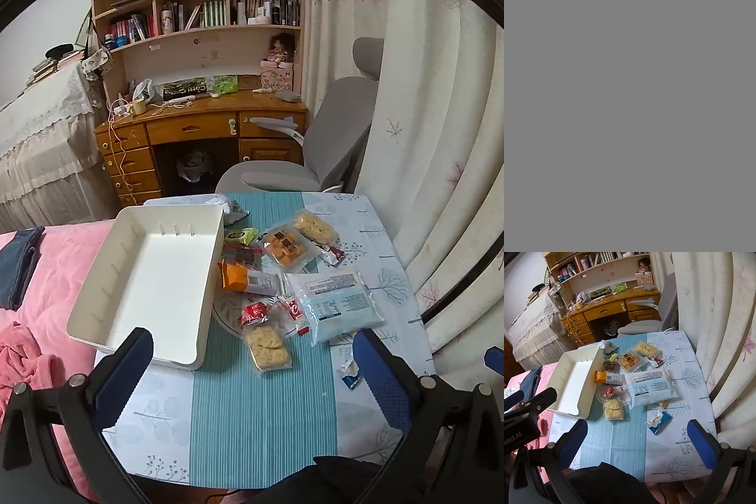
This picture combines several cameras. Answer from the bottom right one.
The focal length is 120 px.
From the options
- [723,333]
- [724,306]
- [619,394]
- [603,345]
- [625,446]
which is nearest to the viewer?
[724,306]

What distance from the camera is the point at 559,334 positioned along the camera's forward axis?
133.3cm

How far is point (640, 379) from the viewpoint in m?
0.392

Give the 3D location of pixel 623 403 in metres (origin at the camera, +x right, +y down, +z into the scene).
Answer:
(-0.025, 0.091, 0.415)

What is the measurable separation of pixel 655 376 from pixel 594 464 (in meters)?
0.369

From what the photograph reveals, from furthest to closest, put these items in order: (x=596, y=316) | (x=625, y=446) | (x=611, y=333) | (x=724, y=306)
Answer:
(x=611, y=333), (x=596, y=316), (x=625, y=446), (x=724, y=306)

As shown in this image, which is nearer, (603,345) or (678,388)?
(678,388)

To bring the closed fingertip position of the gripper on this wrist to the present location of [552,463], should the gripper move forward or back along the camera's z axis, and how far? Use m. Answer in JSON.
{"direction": "back", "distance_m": 0.076}

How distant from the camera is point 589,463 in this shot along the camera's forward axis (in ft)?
1.020

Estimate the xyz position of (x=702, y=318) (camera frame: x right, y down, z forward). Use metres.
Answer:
(0.239, -0.206, 0.310)

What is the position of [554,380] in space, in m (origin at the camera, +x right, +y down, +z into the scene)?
(-0.378, 0.007, 0.511)

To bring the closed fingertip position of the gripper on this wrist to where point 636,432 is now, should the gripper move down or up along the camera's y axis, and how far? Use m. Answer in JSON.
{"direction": "down", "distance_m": 0.127}

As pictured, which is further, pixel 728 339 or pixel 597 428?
pixel 597 428

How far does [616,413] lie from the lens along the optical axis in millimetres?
369

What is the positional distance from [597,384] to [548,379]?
668mm

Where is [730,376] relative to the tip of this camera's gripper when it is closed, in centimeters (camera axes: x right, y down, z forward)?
(23.1, -5.2, 8.6)

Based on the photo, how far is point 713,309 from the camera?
0.209m

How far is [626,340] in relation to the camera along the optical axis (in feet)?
2.053

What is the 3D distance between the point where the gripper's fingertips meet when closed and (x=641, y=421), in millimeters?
257

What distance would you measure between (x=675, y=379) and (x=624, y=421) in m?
0.239

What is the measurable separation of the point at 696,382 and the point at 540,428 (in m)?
0.866

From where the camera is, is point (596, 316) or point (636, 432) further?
point (596, 316)

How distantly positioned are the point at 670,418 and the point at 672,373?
177 millimetres

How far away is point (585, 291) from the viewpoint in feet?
4.342

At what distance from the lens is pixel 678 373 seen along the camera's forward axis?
16.96 inches

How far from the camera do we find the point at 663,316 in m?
0.728

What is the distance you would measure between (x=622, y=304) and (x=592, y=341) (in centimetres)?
64.2
